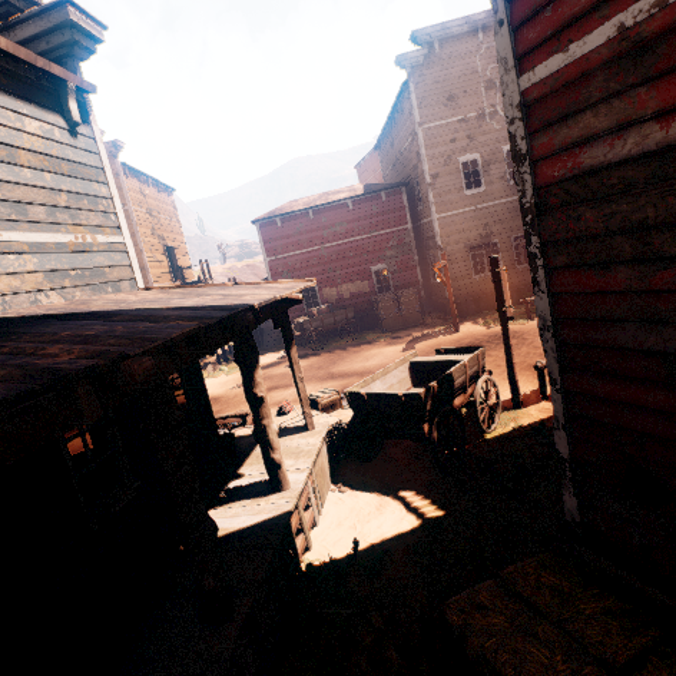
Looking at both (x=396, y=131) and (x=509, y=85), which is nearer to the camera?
(x=509, y=85)

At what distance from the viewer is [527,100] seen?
148 inches

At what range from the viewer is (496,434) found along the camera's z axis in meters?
9.36

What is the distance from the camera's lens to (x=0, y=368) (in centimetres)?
228

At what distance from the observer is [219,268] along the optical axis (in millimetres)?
56510

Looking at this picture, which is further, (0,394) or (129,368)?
(129,368)

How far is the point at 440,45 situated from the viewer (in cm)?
2087

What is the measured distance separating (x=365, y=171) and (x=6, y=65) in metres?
45.2

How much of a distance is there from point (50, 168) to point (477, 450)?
26.9 ft

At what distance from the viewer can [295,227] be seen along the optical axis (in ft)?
80.8

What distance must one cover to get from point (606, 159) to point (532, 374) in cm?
1005

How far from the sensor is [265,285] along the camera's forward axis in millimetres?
7716

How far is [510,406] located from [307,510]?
18.8 ft

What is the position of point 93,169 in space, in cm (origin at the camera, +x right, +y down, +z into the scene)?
(-349, -239, 631)

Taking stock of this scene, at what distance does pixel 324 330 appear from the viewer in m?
23.1

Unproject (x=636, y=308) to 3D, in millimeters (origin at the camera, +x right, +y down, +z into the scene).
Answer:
(2066, -196, 3389)

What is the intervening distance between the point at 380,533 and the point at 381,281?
2025 cm

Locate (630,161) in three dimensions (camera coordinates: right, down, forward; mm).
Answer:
(1887, -1142, 3172)

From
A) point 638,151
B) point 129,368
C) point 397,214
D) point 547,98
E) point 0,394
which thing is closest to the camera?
point 0,394

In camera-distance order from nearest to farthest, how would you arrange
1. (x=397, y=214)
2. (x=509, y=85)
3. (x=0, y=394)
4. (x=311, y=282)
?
1. (x=0, y=394)
2. (x=509, y=85)
3. (x=311, y=282)
4. (x=397, y=214)

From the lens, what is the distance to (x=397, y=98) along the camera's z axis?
2289cm

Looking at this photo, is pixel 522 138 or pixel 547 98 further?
pixel 522 138

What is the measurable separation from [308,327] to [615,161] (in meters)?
19.8
